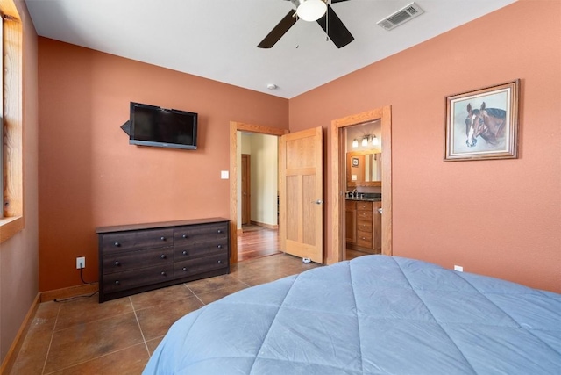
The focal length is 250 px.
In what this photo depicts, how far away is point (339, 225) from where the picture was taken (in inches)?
145

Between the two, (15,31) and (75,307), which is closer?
(15,31)

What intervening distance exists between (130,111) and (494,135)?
3.84 metres

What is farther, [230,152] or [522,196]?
[230,152]

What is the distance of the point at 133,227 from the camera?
2896 millimetres

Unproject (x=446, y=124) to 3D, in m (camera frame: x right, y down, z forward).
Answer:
(1.69, -0.64, 2.56)

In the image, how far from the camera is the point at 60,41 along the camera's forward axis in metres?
2.71

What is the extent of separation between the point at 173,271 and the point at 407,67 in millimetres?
3645

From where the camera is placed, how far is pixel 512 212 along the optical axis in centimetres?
217

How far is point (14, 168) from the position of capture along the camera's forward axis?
74.4 inches

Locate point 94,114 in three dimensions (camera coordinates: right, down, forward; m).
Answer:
(-2.14, -0.83, 2.88)

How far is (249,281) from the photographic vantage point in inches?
127

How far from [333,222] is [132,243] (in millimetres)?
2607

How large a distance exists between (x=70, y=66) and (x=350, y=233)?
460cm

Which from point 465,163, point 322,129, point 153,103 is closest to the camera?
point 465,163

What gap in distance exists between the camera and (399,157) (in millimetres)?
2986

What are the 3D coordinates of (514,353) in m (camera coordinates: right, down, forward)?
(0.73, 0.52, 0.78)

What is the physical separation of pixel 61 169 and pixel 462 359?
358cm

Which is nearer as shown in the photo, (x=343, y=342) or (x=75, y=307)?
(x=343, y=342)

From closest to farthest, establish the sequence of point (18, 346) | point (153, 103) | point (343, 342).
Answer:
point (343, 342)
point (18, 346)
point (153, 103)

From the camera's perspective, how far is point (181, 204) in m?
3.46

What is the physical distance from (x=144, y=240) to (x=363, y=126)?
4414mm

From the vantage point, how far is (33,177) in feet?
7.93
